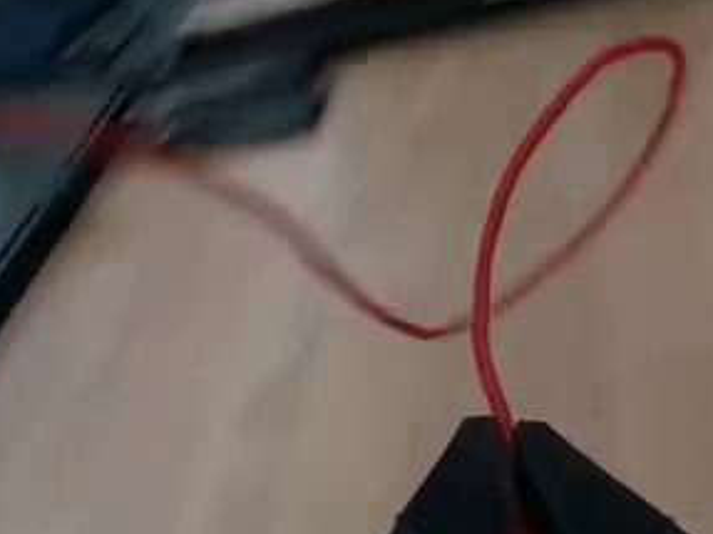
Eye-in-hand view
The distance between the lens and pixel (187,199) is 0.511 m.
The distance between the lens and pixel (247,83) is 0.569 m.
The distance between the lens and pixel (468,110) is 0.462 m.
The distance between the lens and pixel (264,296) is 0.408 m.
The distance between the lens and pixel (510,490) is 0.080 m.
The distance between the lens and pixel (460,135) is 0.446 m.
